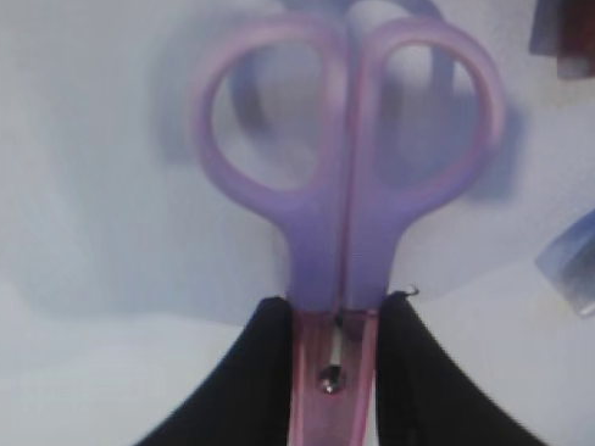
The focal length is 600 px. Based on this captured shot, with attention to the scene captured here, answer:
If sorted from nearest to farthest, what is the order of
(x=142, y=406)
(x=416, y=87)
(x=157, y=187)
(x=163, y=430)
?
(x=163, y=430) → (x=416, y=87) → (x=157, y=187) → (x=142, y=406)

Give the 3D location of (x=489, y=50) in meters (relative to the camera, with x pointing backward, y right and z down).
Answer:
(-0.111, 0.036, -0.033)

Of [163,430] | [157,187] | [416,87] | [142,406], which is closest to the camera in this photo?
[163,430]

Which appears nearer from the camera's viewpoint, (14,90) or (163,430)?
(163,430)

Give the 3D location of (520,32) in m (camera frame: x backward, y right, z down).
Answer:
(-0.109, 0.042, -0.036)

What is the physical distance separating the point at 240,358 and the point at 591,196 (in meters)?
0.083

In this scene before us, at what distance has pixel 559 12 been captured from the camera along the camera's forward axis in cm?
10.7

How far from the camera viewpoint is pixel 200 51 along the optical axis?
108mm

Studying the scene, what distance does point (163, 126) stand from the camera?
11.5 cm

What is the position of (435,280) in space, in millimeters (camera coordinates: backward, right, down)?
(-135, 31, 13)

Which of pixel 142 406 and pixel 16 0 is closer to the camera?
pixel 16 0

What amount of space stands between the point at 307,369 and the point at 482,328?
4.5 centimetres

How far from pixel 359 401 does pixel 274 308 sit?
0.031 m

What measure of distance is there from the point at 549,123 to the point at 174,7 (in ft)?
0.249

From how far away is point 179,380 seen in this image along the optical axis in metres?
0.144

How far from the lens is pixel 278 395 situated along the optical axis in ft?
0.316

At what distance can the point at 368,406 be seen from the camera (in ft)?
0.441

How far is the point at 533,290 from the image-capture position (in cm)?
13.8

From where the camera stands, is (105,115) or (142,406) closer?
(105,115)

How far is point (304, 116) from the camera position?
0.323ft

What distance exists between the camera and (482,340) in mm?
144

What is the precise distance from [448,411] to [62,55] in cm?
8.7

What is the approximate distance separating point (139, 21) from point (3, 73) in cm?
2.6
